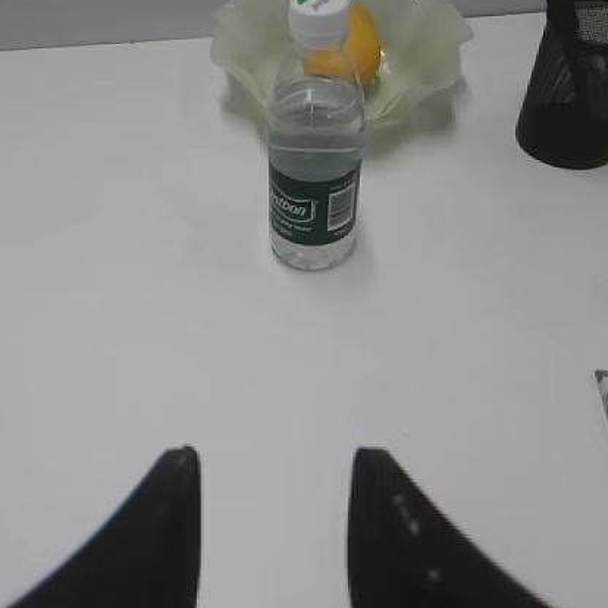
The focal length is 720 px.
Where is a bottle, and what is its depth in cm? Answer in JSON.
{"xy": [317, 105], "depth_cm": 40.2}
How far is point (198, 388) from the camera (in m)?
0.42
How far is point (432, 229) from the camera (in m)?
0.51
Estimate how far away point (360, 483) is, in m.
0.10
